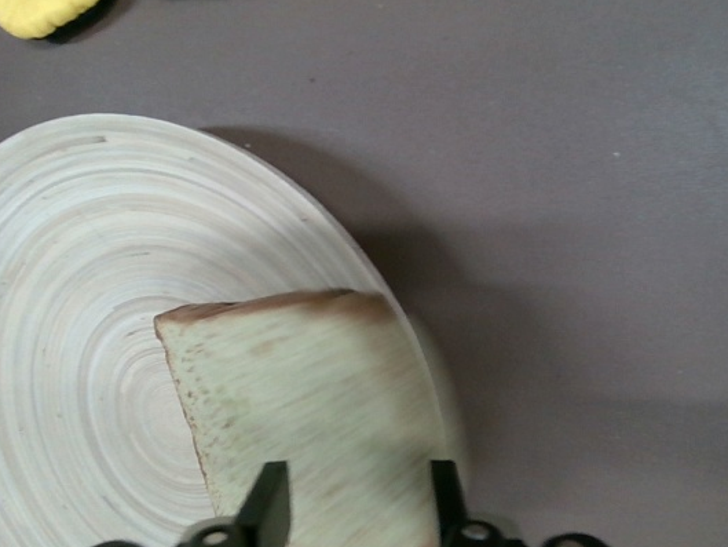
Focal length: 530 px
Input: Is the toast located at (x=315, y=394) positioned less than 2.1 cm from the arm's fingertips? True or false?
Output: false
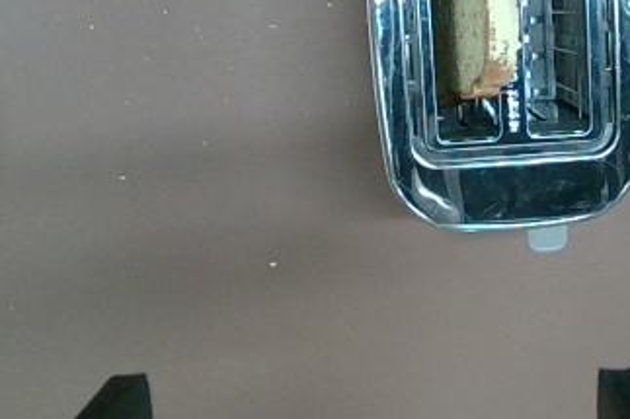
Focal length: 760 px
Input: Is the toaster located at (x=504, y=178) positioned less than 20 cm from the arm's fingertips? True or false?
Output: false
